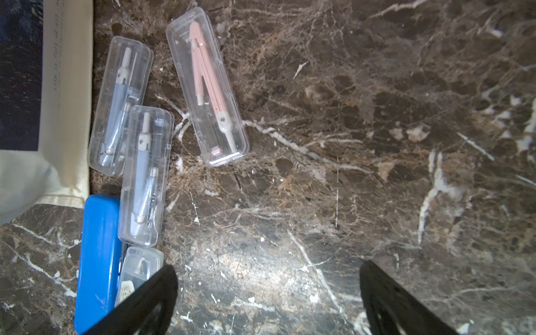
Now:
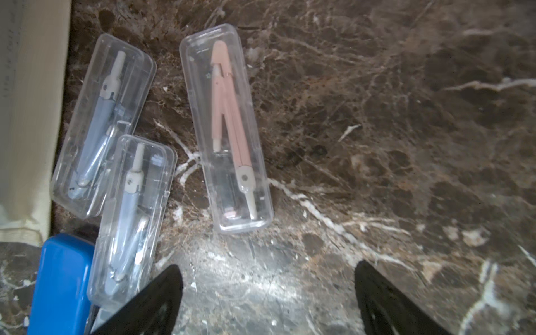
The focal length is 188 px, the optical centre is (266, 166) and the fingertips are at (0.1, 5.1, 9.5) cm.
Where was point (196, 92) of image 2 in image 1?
[182, 64]
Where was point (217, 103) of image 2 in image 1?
[196, 68]
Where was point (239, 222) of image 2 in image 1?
[223, 157]
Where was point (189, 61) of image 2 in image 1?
[174, 43]
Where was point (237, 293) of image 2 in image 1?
[231, 220]
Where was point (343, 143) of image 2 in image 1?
[297, 79]
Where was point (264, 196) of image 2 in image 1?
[240, 133]
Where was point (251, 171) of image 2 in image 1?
[227, 114]
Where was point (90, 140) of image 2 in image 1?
[112, 117]
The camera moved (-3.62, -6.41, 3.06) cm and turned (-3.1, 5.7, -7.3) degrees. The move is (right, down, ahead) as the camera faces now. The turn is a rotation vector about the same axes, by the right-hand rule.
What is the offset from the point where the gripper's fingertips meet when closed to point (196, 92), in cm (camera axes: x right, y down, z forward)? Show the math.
Same point in image 1: (182, 64)
Lens distortion: small
With the camera's turn undone = (182, 64) rotated by (3.1, -5.7, 7.3) degrees = (171, 33)
Shift in y = 33 - 92 = -59 px
Pixels from centre = 33 - 166 = -133 px
Depth = (focal length × move down - pixels from centre × move ahead) / shift = (188 × (-6.41) - (-133) × 3.06) / (-59) = (-1205.08 - (-406.98)) / (-59) = -798.1 / (-59) = 13.5 cm
Right of the camera ≈ -5.1 cm
Down from the camera ≈ -5.0 cm
Offset = (right, down, depth) - fingertips = (-5.1, -5.0, 13.5) - (0.1, 5.1, 9.5) = (-5.2, -10.1, 4.0) cm
Between the fingers? no
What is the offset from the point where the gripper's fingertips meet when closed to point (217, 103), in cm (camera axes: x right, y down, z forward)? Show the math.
Same point in image 1: (196, 68)
Lens distortion: small
With the camera's turn undone = (196, 68) rotated by (3.1, -5.7, 7.3) degrees = (186, 40)
Shift in y = 40 - 103 = -63 px
Pixels from centre = 40 - 166 = -126 px
Depth = (focal length × move down - pixels from centre × move ahead) / shift = (188 × (-6.41) - (-126) × 3.06) / (-63) = (-1205.08 - (-385.56)) / (-63) = -819.52 / (-63) = 13.0 cm
Right of the camera ≈ -3.5 cm
Down from the camera ≈ -4.1 cm
Offset = (right, down, depth) - fingertips = (-3.5, -4.1, 13.0) - (0.1, 5.1, 9.5) = (-3.6, -9.2, 3.5) cm
Between the fingers? no
